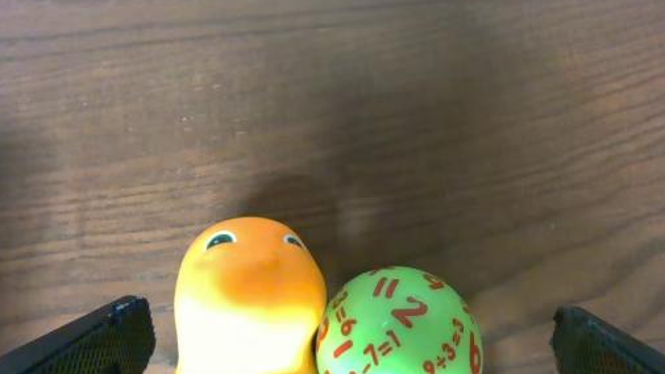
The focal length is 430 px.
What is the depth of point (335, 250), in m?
0.22
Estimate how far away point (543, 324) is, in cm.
20.7
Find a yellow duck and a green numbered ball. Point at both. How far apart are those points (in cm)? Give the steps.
Yellow duck: at (252, 289), depth ≈ 15.2 cm
Green numbered ball: at (398, 345), depth ≈ 14.5 cm
Gap across the image ≈ 5.4 cm
Depth gap = 15.2 - 14.5 = 0.7 cm
Total distance = sqrt(gap across the image^2 + depth gap^2) = sqrt(5.4^2 + 0.7^2) = 5.4 cm
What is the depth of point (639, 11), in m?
0.25
